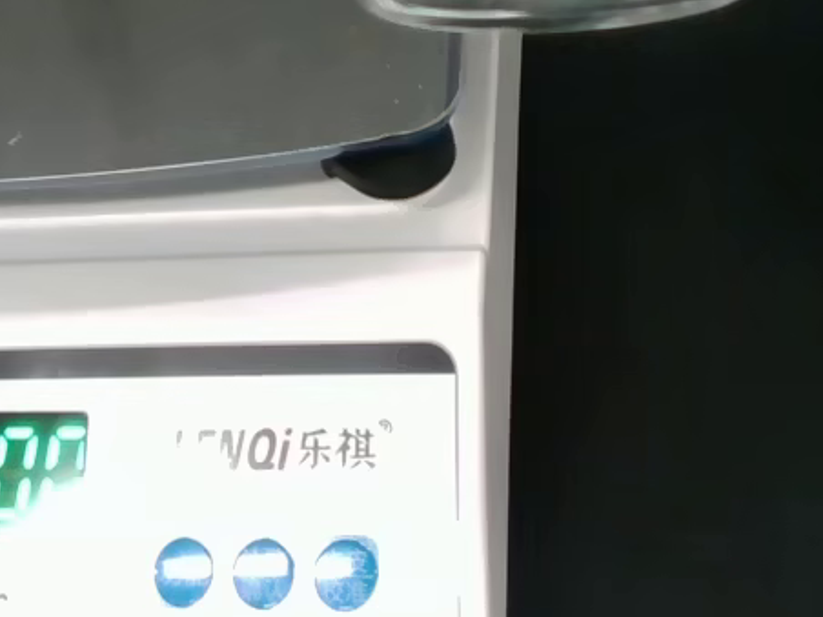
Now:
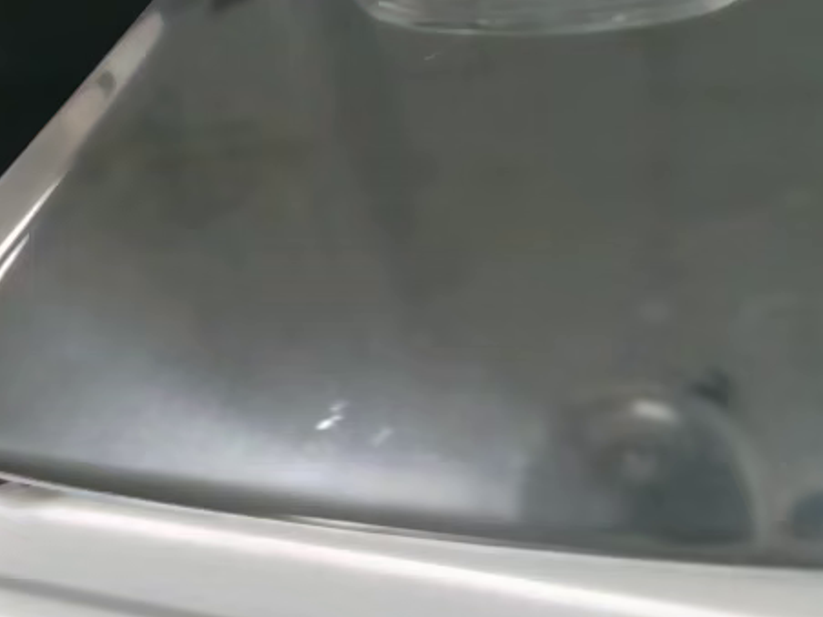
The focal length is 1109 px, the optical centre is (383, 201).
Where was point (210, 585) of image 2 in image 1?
out of view
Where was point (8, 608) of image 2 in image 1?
out of view
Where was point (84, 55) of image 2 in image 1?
out of view
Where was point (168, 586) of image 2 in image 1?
out of view
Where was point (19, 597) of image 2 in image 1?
out of view
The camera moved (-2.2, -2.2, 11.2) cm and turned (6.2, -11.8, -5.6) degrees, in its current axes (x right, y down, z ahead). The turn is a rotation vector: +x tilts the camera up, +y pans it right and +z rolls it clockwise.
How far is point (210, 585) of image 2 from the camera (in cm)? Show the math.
Match in image 1: out of view, so can't triangulate
Depth by eye ≈ 15.5 cm
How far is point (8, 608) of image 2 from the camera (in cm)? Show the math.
Match in image 1: out of view, so can't triangulate
Depth by eye ≈ 15.9 cm
